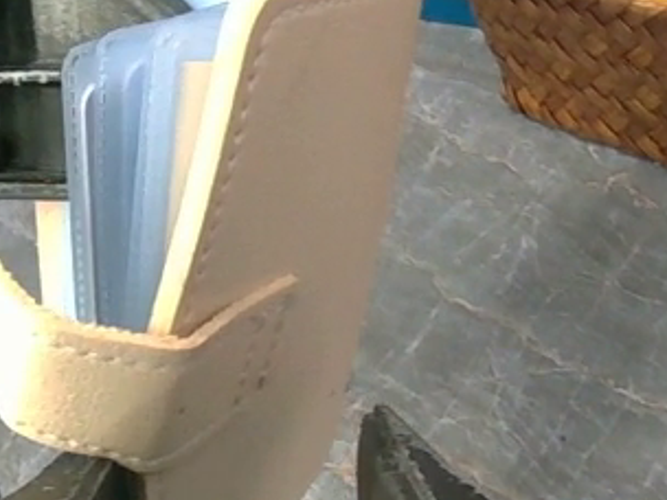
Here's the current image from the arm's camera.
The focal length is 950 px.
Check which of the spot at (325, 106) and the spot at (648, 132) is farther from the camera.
spot at (648, 132)

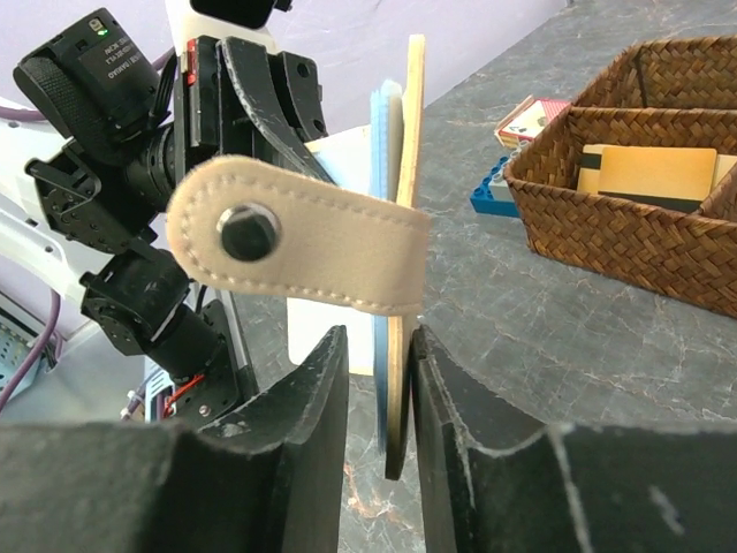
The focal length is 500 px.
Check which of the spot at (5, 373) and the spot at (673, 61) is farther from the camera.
spot at (5, 373)

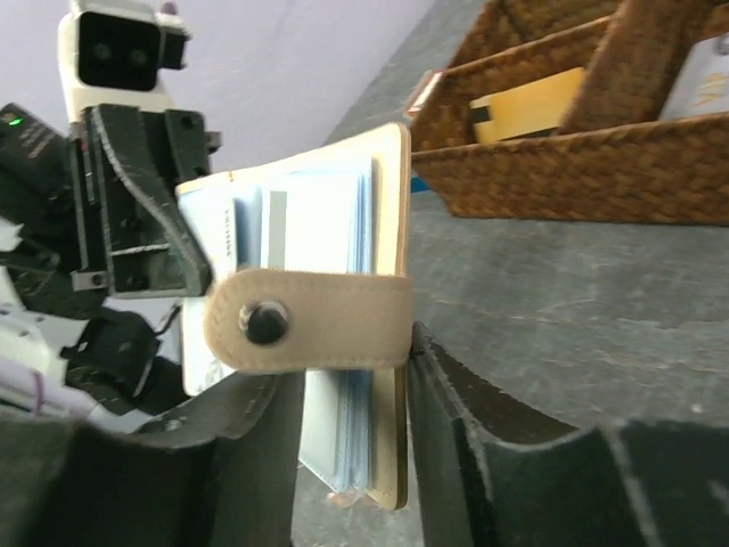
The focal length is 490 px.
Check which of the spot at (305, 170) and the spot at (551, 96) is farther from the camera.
spot at (551, 96)

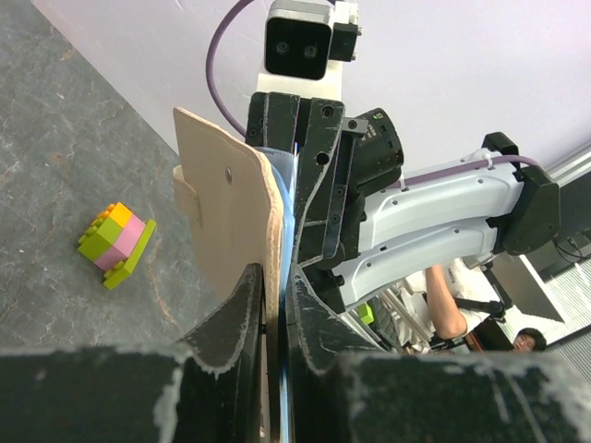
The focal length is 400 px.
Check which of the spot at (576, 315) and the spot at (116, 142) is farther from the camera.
spot at (576, 315)

